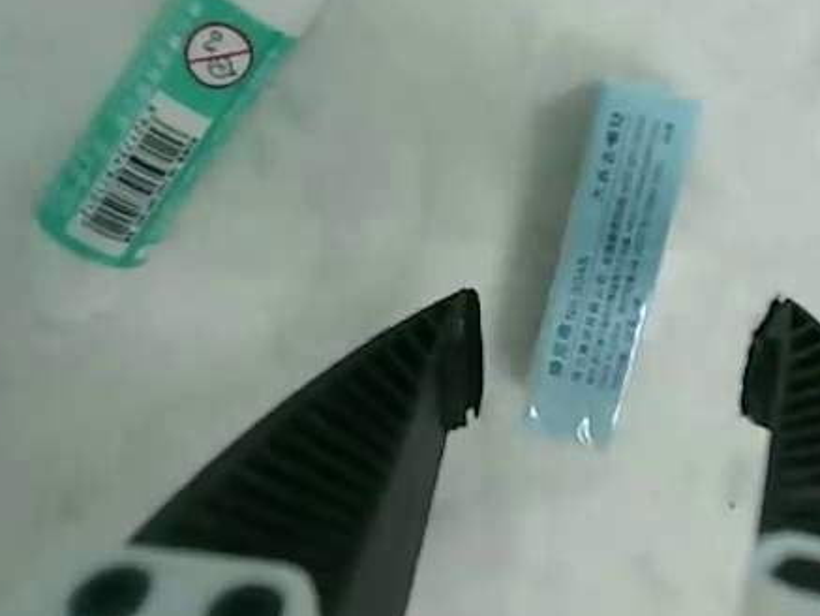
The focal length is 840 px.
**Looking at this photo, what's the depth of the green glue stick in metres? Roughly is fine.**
0.13

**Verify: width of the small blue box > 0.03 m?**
no

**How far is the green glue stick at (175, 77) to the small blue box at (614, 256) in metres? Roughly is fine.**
0.07

